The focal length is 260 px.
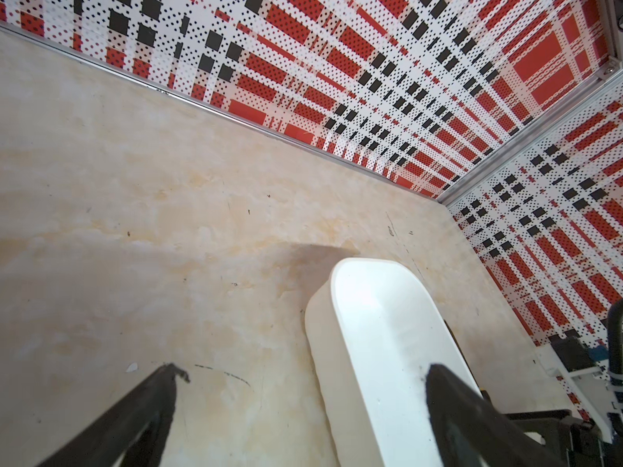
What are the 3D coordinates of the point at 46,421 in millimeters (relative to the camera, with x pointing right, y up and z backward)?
(-149, -99, -139)

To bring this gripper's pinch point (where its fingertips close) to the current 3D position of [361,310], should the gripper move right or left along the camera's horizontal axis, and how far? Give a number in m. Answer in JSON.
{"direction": "right", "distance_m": 0.067}

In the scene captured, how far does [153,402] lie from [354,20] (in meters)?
0.481

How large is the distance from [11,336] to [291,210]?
290 millimetres

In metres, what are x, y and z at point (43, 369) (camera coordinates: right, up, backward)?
(-0.162, -0.077, -0.149)

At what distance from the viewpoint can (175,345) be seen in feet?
0.646

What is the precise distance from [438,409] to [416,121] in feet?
1.984

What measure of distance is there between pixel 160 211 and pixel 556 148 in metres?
0.889

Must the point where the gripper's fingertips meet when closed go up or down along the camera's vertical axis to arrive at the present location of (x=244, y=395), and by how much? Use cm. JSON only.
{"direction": "down", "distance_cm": 7.1}

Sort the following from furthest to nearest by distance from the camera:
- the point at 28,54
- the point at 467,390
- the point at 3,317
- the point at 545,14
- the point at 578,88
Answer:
the point at 578,88 > the point at 545,14 > the point at 28,54 > the point at 3,317 > the point at 467,390

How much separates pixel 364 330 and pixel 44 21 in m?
0.506

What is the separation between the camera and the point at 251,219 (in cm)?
32.2

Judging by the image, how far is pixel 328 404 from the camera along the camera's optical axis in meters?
0.231

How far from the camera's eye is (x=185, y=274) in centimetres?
23.3

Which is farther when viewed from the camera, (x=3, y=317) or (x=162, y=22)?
(x=162, y=22)

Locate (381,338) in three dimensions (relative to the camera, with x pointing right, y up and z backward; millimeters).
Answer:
(85, -121, -327)

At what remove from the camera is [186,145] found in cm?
32.9

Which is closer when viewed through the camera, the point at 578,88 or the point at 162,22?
the point at 162,22

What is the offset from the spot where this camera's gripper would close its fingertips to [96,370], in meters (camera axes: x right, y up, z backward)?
(-0.135, -0.034, -0.067)

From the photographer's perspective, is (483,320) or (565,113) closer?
(483,320)

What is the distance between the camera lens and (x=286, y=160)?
0.447m

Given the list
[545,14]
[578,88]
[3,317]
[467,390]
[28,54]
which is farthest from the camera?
[578,88]

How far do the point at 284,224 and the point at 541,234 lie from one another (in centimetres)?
69.8

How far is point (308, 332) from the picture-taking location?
26.7cm

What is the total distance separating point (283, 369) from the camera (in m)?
0.239

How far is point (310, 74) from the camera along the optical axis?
0.436 meters

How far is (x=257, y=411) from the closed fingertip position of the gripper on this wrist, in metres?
0.143
